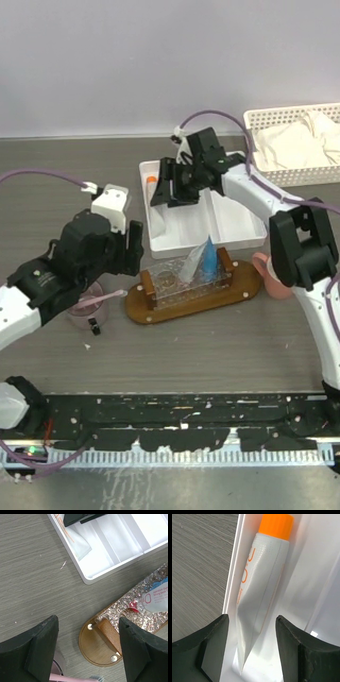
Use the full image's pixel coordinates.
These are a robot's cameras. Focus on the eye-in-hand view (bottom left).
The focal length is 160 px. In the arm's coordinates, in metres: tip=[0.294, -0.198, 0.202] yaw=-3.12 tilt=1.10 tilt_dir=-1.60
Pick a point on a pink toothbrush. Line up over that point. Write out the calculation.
Pink toothbrush: pixel (76, 680)
Going straight down, the gripper lands at: (81, 628)
Offset right in the image ≈ -0.009 m
Offset up in the image ≈ -0.072 m
Image right, in the arm's axes = (cos(yaw), sin(yaw)) = (cos(-3.12), sin(-3.12)) = (-1.000, -0.022)
Image up, in the arm's axes = (-sin(yaw), cos(yaw)) = (0.022, -1.000)
Move = offset right · image right + offset up · image up = -0.009 · (-1.000, -0.022) + (-0.072) · (0.022, -1.000) = (0.007, 0.072) m
Goal = tip + move = (0.294, -0.198) + (0.007, 0.072) = (0.301, -0.126) m
Length of the move = √(0.007² + 0.072²) = 0.072 m
Lined up before moving (within 0.02 m)? 0.072 ≥ 0.02, so no
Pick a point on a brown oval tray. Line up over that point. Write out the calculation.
Brown oval tray: pixel (99, 647)
Going straight down, the gripper lands at: (81, 628)
Offset right in the image ≈ 0.036 m
Offset up in the image ≈ -0.037 m
Image right, in the arm's axes = (cos(yaw), sin(yaw)) = (cos(-3.12), sin(-3.12)) = (-1.000, -0.022)
Image up, in the arm's axes = (-sin(yaw), cos(yaw)) = (0.022, -1.000)
Move = offset right · image right + offset up · image up = 0.036 · (-1.000, -0.022) + (-0.037) · (0.022, -1.000) = (-0.037, 0.036) m
Goal = tip + move = (0.294, -0.198) + (-0.037, 0.036) = (0.257, -0.162) m
Length of the move = √((-0.037)² + 0.036²) = 0.052 m
Lined up before moving (within 0.02 m)? 0.052 ≥ 0.02, so no
